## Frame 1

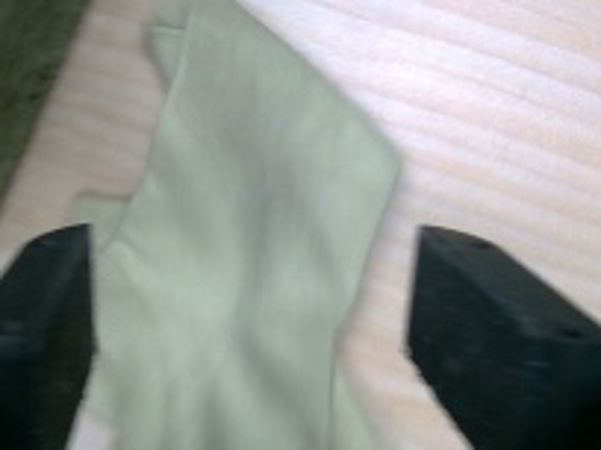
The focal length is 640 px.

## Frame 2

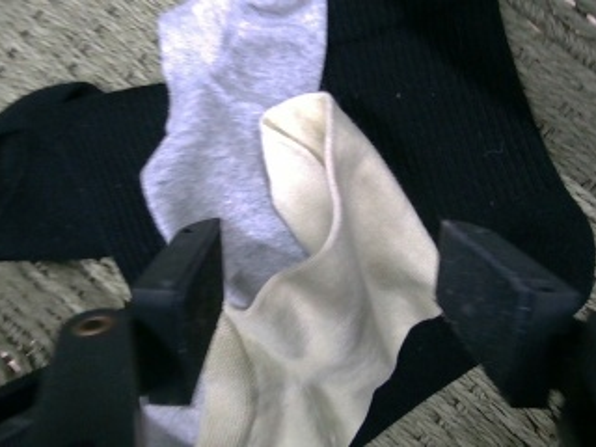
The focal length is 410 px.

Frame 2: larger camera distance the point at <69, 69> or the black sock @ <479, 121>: point at <69, 69>
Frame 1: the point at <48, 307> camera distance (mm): 73
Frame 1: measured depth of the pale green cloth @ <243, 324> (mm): 202
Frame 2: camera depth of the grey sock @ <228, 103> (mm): 141
